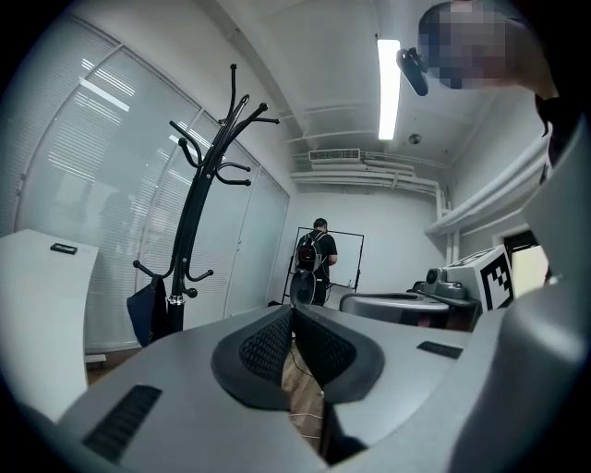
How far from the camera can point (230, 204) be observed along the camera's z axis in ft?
4.891

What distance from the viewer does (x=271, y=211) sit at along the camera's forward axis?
7.269 feet

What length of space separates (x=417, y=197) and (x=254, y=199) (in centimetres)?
274.4

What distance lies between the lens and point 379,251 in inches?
77.42

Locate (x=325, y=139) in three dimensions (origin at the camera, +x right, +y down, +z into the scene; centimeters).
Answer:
(57.7, -174.8, 215.9)

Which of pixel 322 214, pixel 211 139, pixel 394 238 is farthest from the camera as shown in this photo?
pixel 322 214

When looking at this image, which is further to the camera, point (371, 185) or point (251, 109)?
point (371, 185)

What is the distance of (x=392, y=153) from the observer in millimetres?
1864

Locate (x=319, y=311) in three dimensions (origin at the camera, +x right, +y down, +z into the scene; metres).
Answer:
(0.018, 0.051, 0.087)

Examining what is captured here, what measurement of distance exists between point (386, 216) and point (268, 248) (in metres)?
2.036

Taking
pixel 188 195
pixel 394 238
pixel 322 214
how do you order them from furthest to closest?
pixel 322 214
pixel 394 238
pixel 188 195

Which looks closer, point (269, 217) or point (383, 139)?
point (383, 139)

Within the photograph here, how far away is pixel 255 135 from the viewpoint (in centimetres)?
158.3

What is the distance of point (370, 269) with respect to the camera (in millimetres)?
1942

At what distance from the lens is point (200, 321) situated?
1.201 m

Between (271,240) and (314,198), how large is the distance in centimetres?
113.2

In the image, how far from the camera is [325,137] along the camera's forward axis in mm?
2123

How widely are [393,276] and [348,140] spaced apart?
236.0 centimetres

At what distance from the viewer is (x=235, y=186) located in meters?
1.516

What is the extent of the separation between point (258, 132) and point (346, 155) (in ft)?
4.406

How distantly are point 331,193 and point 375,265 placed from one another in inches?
58.15

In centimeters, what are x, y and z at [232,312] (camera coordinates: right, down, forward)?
(-80.9, 101.3, 163.2)

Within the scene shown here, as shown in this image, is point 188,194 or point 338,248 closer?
point 188,194
